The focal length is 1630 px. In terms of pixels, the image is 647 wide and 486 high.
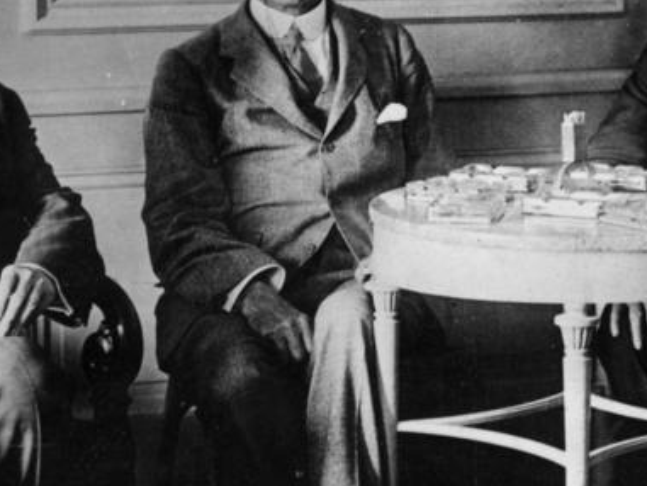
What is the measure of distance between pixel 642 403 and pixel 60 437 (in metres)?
1.05

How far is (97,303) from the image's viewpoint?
2378mm

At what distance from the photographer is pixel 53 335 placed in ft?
9.21

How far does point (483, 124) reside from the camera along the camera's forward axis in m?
3.09

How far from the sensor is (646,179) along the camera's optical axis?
249 cm

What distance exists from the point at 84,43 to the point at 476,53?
0.74 meters

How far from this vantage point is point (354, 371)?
244 cm

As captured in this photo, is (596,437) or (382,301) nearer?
(382,301)

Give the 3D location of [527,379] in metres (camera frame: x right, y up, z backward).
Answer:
(0.38, -0.26, -3.04)

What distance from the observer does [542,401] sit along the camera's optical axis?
2.59m

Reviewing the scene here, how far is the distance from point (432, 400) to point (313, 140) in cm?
47

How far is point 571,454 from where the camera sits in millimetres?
2213

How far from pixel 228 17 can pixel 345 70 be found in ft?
0.70

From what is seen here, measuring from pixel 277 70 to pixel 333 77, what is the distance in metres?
0.10

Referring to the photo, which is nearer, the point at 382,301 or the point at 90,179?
the point at 382,301

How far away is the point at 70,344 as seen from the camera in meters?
2.85

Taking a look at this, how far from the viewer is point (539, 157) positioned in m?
3.12

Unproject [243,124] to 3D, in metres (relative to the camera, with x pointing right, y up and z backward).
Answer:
(-0.13, 0.19, -2.67)

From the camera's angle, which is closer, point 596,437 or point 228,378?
point 228,378

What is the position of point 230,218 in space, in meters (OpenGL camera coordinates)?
(-0.15, 0.04, -2.67)

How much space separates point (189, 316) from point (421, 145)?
0.51 meters
